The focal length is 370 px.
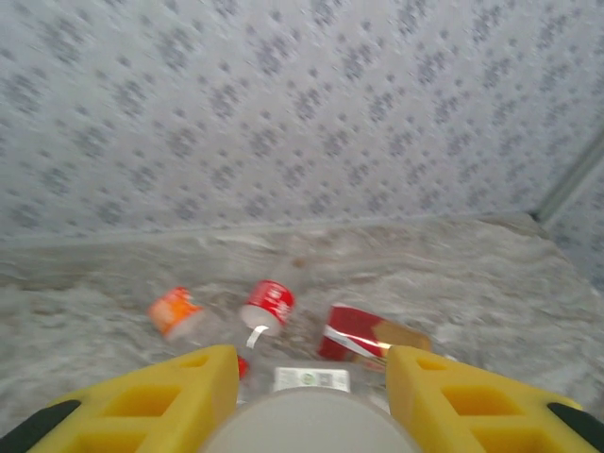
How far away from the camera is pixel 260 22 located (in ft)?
1.424

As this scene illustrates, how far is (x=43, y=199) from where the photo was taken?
53.3cm

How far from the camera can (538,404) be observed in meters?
0.061

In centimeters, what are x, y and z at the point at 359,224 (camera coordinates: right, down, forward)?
(10.0, -0.6, 71.1)

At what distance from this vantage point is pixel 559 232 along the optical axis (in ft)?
2.725

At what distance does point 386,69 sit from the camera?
1.691ft

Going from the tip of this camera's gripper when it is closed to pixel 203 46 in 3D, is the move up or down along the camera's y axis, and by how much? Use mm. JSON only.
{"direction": "up", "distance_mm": 250}

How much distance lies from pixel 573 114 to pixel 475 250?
30.0 cm

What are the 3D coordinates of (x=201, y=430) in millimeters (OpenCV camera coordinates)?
(-19, 37, 66)

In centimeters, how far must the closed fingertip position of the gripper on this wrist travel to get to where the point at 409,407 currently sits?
2.7

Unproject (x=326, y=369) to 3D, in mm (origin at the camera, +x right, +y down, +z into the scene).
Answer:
(23, 170, 441)

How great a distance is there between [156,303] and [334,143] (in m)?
0.348

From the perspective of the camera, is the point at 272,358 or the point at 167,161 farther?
the point at 167,161

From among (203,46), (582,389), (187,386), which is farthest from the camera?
(582,389)

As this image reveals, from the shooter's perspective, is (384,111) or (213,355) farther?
(384,111)

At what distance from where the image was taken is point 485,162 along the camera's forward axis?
2.303 feet

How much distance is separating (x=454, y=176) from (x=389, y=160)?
15.8 centimetres

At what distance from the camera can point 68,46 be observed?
15.96 inches

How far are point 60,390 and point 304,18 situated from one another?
52.3cm

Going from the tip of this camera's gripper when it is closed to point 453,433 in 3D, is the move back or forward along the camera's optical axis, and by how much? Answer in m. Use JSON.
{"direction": "back", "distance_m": 0.038}

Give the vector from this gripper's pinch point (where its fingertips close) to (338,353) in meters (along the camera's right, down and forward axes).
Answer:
(0.039, 0.127, 0.382)

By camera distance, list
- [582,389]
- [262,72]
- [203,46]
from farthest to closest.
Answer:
[582,389] > [262,72] > [203,46]

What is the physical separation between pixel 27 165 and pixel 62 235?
0.437 feet

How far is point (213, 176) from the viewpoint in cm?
57.6

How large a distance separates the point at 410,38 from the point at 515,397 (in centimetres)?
52.3

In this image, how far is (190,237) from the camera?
616 millimetres
